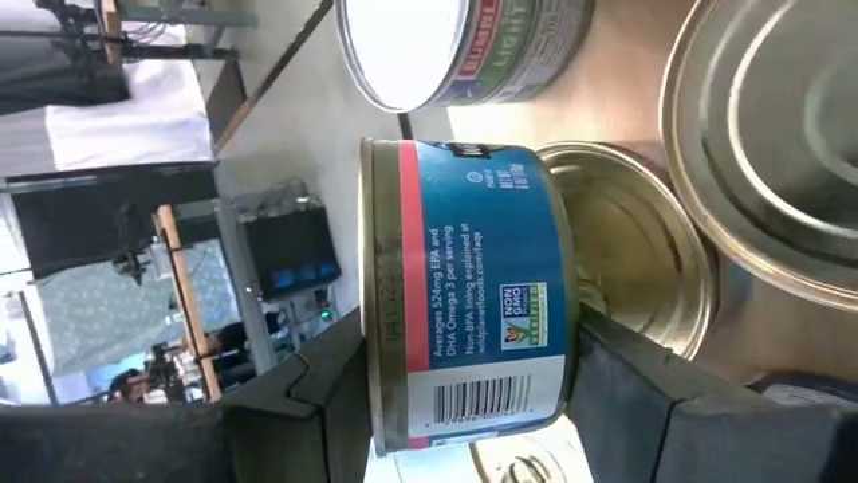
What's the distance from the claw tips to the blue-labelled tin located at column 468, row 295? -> 0.030 metres
